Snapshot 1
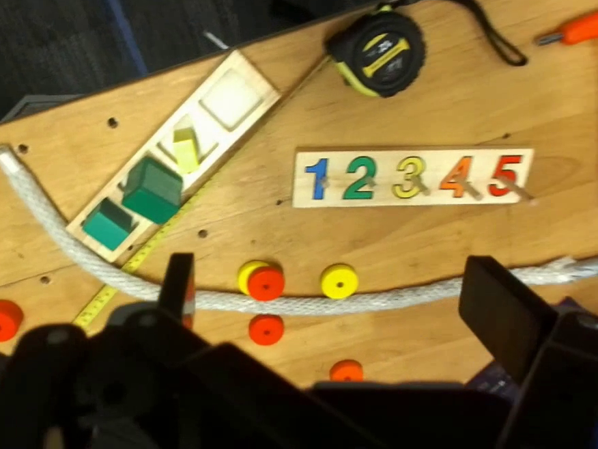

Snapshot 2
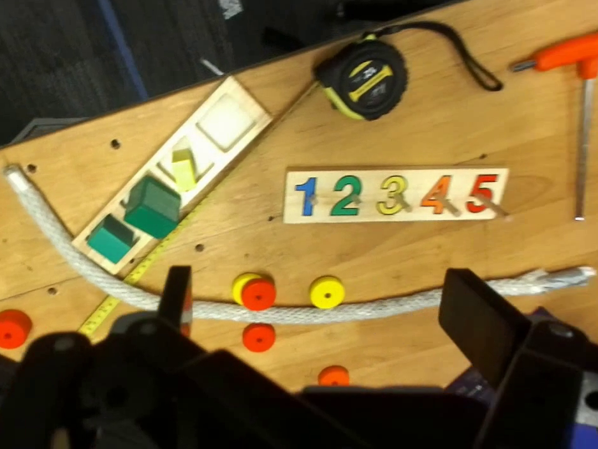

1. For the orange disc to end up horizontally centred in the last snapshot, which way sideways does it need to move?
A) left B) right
B)
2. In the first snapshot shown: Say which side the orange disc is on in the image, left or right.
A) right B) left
B)
